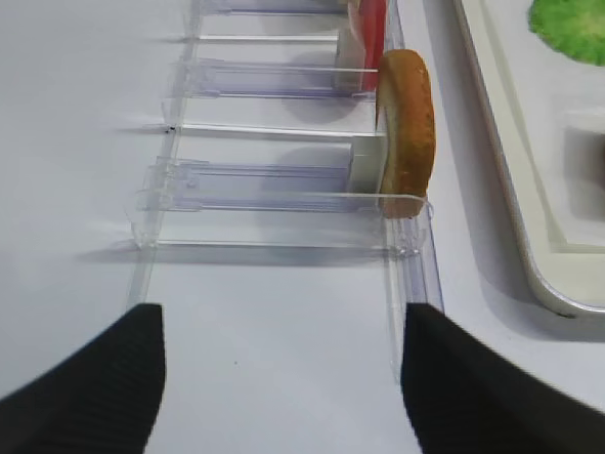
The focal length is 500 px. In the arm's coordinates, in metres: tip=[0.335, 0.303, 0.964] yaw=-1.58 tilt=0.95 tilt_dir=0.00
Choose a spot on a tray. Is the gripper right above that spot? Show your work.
Tray: pixel (534, 118)
Where the gripper would land: (289, 449)
Gap right in the image ≈ 0.190 m
Gap up in the image ≈ 0.227 m
Image right, in the arm's axes = (cos(yaw), sin(yaw)) = (cos(-1.58), sin(-1.58)) = (-0.009, -1.000)
Image up, in the arm's axes = (-sin(yaw), cos(yaw)) = (1.000, -0.009)
Move = gap right × image right + gap up × image up = 0.190 × (-0.009, -1.000) + 0.227 × (1.000, -0.009) = (0.225, -0.192) m
Target = tip + move = (0.335, 0.303) + (0.225, -0.192) = (0.560, 0.111) m
Length of the move = √(0.225² + (-0.192)²) = 0.296 m
Lined up (within 0.02 m)? 0.296 ≥ 0.02, so no
